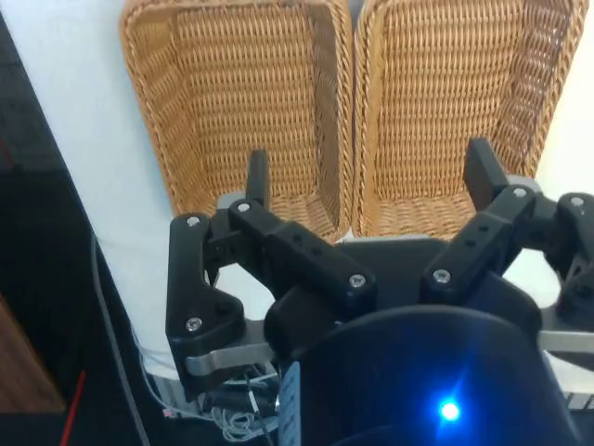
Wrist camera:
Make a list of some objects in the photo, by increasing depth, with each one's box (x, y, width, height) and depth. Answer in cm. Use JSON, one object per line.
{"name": "brown wicker basket", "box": [353, 0, 235, 238], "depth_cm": 56.9}
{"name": "brown wicker basket", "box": [121, 0, 232, 241], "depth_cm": 57.7}

